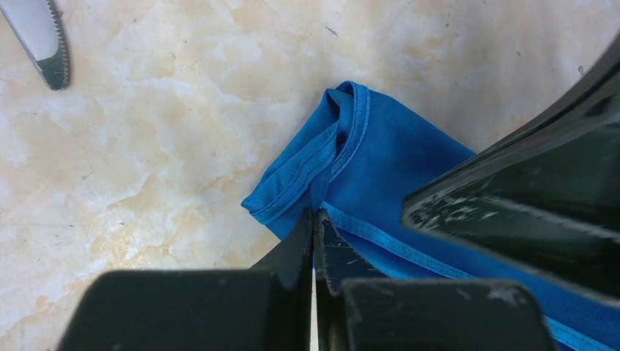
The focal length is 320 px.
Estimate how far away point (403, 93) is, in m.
0.17
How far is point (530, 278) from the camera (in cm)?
18.1
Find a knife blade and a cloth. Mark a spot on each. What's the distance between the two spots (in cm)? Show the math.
Knife blade: pixel (31, 14), depth ≈ 14.2 cm
Cloth: pixel (367, 151), depth ≈ 16.6 cm
Offset across the image ≈ 16.8 cm
Depth offset = 16.6 - 14.2 = 2.4 cm
Total distance = √(offset across the image² + depth offset²) = √(16.8² + 2.4²) = 17.0 cm
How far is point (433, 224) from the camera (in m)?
0.14
